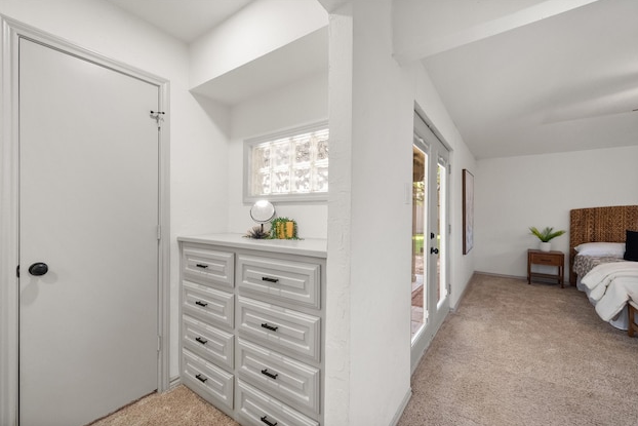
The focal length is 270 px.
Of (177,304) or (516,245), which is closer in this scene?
(177,304)

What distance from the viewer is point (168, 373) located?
6.34ft

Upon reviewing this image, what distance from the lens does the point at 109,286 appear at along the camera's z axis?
169cm

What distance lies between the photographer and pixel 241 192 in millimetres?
2330

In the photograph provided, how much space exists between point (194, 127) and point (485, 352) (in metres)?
3.04

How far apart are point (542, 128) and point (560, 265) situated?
2279 millimetres

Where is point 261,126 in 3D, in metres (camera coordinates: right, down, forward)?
(-0.46, -0.69, 2.21)

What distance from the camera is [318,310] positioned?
129 cm

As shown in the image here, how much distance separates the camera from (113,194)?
170cm

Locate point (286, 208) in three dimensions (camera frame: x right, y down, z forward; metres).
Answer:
(-0.24, -0.03, 2.05)

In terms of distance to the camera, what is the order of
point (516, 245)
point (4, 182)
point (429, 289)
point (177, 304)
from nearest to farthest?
point (4, 182) < point (177, 304) < point (429, 289) < point (516, 245)

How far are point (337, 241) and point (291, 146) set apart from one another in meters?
1.20

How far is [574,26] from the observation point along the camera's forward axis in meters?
1.60

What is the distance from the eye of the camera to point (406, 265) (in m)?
1.73

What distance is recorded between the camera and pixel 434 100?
234 centimetres

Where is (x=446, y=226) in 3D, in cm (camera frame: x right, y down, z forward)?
(142, 15, 304)

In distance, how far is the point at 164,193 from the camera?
194cm

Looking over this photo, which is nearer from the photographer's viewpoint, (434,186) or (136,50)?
(136,50)

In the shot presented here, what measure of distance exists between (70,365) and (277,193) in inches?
62.6

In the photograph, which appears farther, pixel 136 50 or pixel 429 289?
pixel 429 289

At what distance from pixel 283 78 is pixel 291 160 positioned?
0.57 metres

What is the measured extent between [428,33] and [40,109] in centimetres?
198

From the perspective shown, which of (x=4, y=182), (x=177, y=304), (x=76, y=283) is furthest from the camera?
(x=177, y=304)
